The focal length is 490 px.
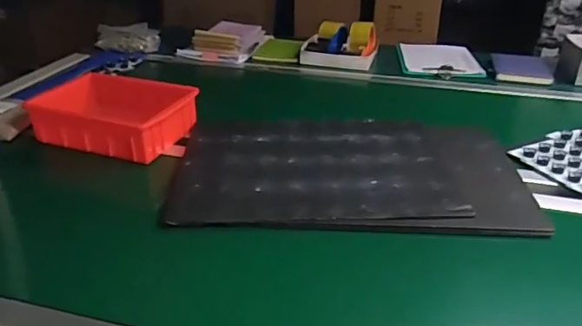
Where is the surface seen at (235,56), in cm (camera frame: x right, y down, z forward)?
(-15.6, -30.2, 139.0)

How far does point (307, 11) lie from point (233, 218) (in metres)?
2.122

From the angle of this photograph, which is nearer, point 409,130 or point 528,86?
point 409,130

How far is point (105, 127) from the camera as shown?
904 mm

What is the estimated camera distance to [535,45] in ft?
7.587

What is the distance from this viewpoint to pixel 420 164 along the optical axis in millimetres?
884

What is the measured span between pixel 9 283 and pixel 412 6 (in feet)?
6.897

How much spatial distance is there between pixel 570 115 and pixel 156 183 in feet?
3.660

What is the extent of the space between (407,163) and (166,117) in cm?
45.7

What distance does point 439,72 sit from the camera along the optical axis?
132.1 centimetres

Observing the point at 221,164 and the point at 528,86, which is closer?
the point at 221,164

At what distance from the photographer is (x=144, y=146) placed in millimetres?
889

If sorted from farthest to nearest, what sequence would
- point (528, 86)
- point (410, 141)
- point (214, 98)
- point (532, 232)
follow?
point (214, 98) → point (528, 86) → point (410, 141) → point (532, 232)

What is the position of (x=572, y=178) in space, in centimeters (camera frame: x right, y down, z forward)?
(48.4, 2.6, 84.4)

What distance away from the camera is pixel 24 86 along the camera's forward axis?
1278mm

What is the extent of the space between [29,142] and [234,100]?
628mm

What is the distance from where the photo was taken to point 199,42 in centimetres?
145.2

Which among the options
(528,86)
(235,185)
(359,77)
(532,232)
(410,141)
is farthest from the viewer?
(359,77)

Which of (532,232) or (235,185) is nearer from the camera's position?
(532,232)

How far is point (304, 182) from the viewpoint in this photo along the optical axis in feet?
2.736

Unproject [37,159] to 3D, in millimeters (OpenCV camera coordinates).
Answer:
(-552, -7, 1068)

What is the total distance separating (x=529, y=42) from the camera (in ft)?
7.626

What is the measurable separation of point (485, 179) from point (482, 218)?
4.21 inches
